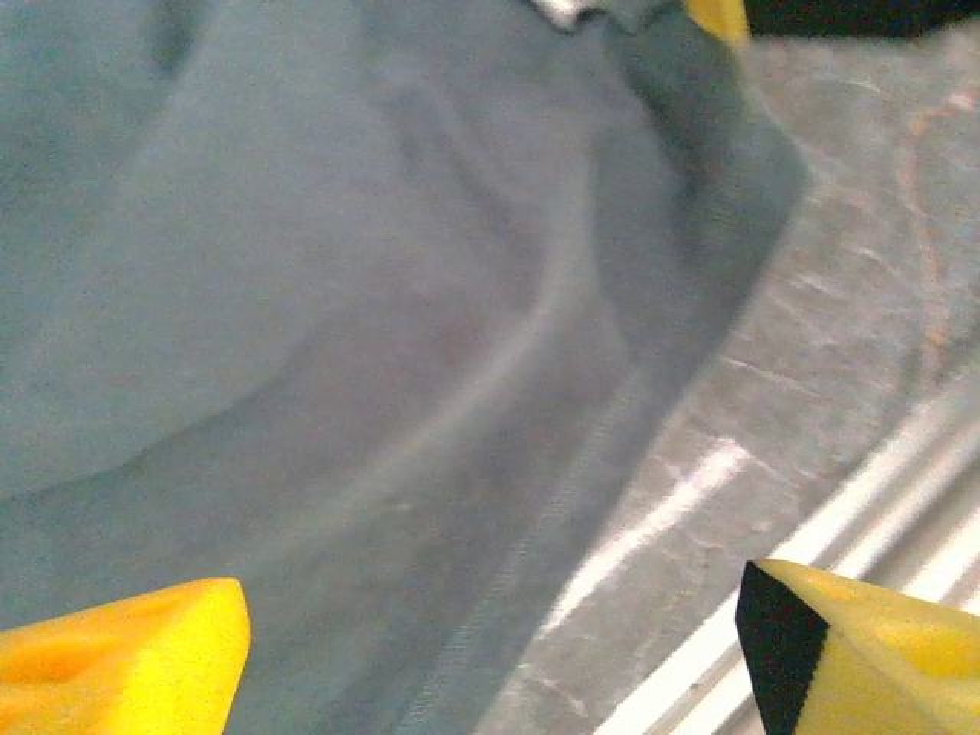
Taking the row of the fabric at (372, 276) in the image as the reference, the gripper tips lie below it.
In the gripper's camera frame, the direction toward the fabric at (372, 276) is up.
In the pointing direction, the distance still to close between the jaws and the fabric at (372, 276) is 108 mm.
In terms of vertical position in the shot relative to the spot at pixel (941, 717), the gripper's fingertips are further up.
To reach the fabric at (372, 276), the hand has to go left.
